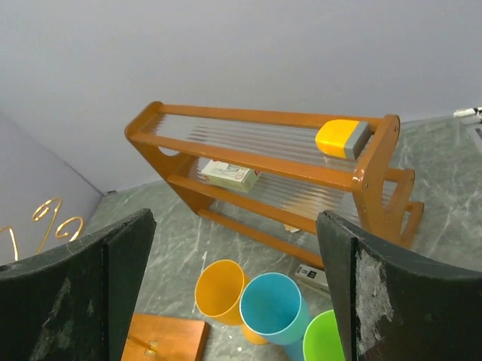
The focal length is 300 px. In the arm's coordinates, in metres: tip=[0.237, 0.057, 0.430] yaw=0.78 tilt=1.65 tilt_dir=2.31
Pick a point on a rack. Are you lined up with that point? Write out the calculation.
Rack: pixel (213, 128)
Spot straight below the gripper: below the picture
Gap right in the picture ~ -0.121 m
Gap up in the picture ~ 0.318 m
Picture right, in the arm's axes = (cos(yaw), sin(yaw)) = (cos(0.78), sin(0.78)) = (0.711, 0.703)
Picture up, in the arm's axes = (-sin(yaw), cos(yaw)) = (-0.703, 0.711)
Move = gap right * picture right + gap up * picture up = -0.121 * (0.711, 0.703) + 0.318 * (-0.703, 0.711) = (-0.310, 0.141) m
Goal = tip + move = (0.237, 0.057) + (-0.310, 0.141) = (-0.073, 0.198) m
Distance to move = sqrt((-0.310)**2 + 0.141**2) = 0.341 m
Lined up (within 0.02 m)? 0.341 >= 0.02, so no
